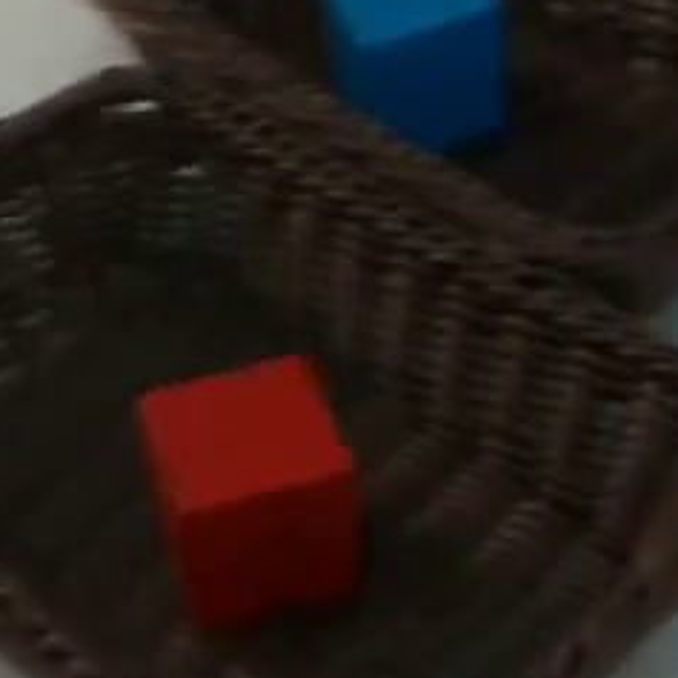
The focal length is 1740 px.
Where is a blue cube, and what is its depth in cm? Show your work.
Pixel: (413, 10)
Endpoints: (334, 57), (504, 34)
Apparent size = √((504 - 334)² + (57 - 34)²) = 172 px
Real size ≈ 5.9 cm
Distance from the camera = focal length × real size / apparent size = 1740 × 5.9 / 172 = 59.7 cm
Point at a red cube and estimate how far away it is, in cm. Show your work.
Pixel: (253, 464)
Endpoints: (229, 374), (287, 607)
Apparent size = √((287 - 229)² + (607 - 374)²) = 240 px
Real size ≈ 6.7 cm
Distance from the camera = focal length × real size / apparent size = 1740 × 6.7 / 240 = 48.6 cm
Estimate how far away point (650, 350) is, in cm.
48.0
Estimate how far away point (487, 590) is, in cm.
49.5
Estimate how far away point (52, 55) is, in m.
0.712
